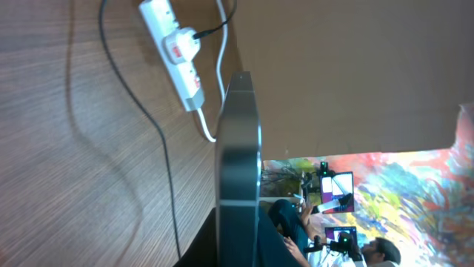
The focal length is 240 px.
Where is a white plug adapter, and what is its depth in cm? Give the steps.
Location: (178, 47)
Opposite edges: (162, 58), (199, 41)
Size in the image = √((199 − 162)² + (58 − 41)²) = 41 px
Actual size ≈ 7.3 cm
Depth = focal length × actual size ÷ size in the image = 240 × 7.3 ÷ 41 = 42.7 cm
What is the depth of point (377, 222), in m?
2.55
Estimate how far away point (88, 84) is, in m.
0.28
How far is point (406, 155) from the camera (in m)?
2.23
